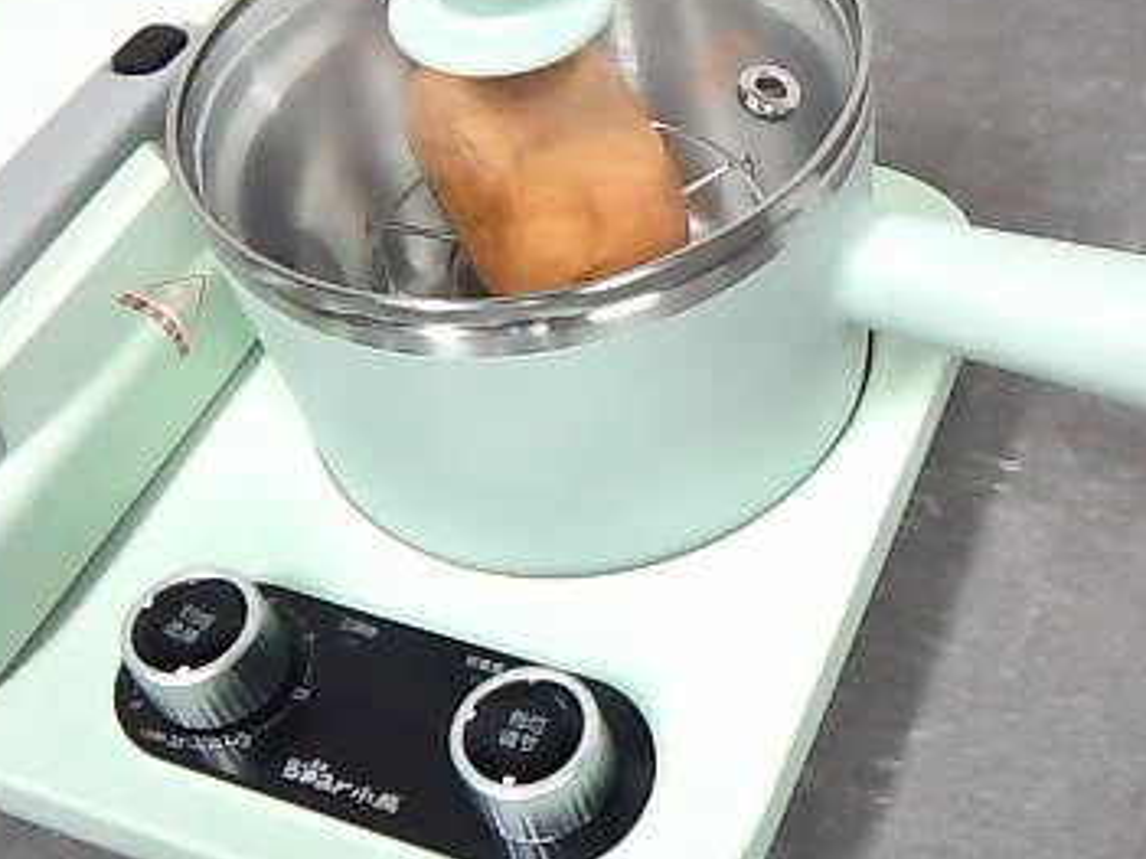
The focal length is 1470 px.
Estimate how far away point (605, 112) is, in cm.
33.4
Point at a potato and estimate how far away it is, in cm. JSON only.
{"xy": [546, 161], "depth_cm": 32.8}
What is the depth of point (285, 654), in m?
0.346
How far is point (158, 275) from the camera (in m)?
0.389
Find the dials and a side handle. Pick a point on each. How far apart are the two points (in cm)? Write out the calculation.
Dials: pixel (527, 733), depth ≈ 31.4 cm
Side handle: pixel (1043, 321), depth ≈ 31.8 cm
Offset across the image ≈ 14.2 cm
Depth offset = 31.8 - 31.4 = 0.4 cm
Straight-line distance = √(offset across the image² + depth offset²) = √(14.2² + 0.4²) = 14.2 cm
